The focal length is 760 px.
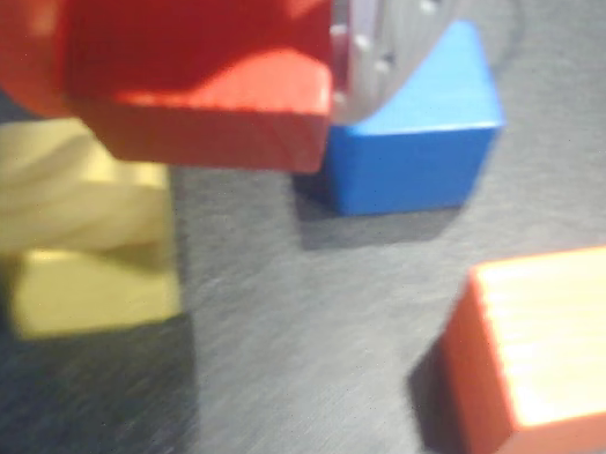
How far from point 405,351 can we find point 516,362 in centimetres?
3.3

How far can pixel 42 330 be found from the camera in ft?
0.488

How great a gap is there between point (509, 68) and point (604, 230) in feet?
0.178

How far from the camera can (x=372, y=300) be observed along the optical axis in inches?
6.21

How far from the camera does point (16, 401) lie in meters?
0.143

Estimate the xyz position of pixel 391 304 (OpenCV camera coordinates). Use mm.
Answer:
(18, 16, 157)

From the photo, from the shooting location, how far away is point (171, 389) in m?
0.145

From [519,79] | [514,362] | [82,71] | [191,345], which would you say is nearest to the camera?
[82,71]

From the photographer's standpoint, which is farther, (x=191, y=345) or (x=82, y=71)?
(x=191, y=345)

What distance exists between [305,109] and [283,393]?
0.070 meters

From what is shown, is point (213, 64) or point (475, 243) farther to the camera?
point (475, 243)

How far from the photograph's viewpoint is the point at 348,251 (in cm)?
16.4

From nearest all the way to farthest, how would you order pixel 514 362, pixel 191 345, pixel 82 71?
pixel 82 71, pixel 514 362, pixel 191 345

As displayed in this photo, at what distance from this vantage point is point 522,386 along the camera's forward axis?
12.0cm

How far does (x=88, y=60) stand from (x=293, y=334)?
7.6 cm

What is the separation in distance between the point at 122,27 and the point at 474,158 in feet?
0.278

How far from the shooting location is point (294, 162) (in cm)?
11.1

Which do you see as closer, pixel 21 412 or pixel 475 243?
pixel 21 412

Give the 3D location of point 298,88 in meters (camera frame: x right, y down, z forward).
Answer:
(-0.001, -0.017, 0.094)

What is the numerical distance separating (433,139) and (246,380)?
5.9 cm

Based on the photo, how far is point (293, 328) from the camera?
6.04 inches

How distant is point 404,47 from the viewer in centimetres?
8.6

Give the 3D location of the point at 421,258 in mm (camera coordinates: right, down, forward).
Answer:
(26, 7, 164)
